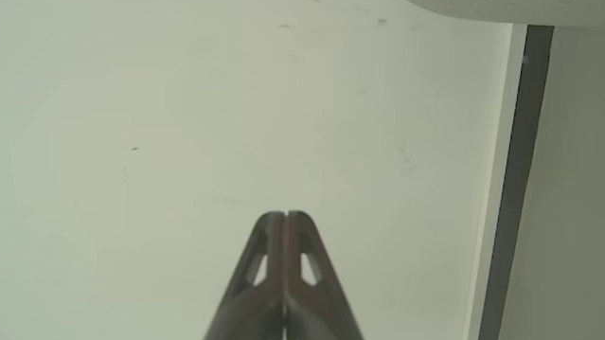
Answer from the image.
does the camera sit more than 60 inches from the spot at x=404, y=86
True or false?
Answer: false
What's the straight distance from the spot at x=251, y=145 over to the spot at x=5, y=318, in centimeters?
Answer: Roughly 47.4 centimeters in a straight line.
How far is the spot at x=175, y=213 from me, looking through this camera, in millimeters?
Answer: Maybe 665 millimeters.
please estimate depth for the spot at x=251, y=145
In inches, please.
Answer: Roughly 25.2 inches.
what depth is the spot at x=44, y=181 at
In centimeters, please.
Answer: It's 62.7 centimeters away.
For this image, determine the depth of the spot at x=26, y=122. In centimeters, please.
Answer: The camera is 59.7 centimeters from the spot at x=26, y=122.
